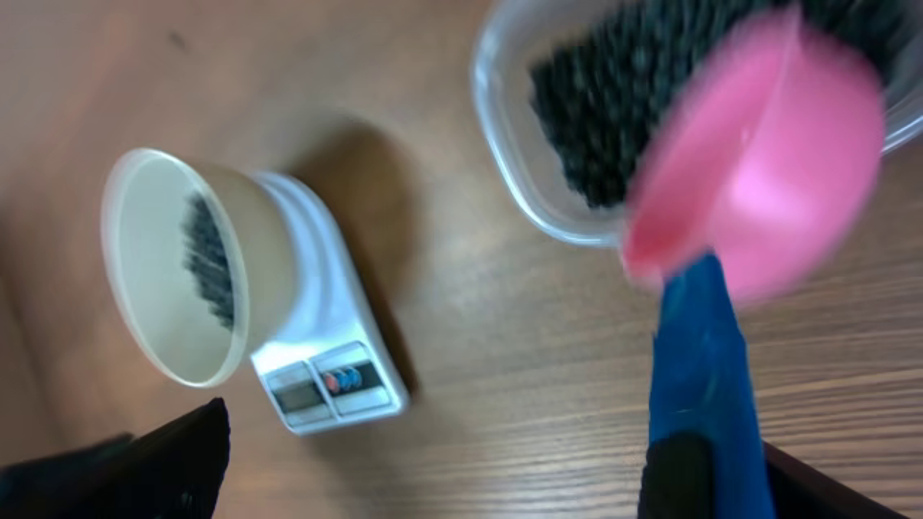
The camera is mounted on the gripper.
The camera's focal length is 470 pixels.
Prompt: From the fingertips, how far forward (along the gripper axis) is the bowl at (196, 351)?
Response: About 0.233m

Prompt: What is the forward (approach-axis) distance from the jaw tips to the scale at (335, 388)?
Response: About 0.231m

Prompt: Left of the end effector or right of it, where's the bowl at (196, 351)?
Response: Left

Prompt: side-to-side offset of the scale from fingertips
Response: 0.101m left

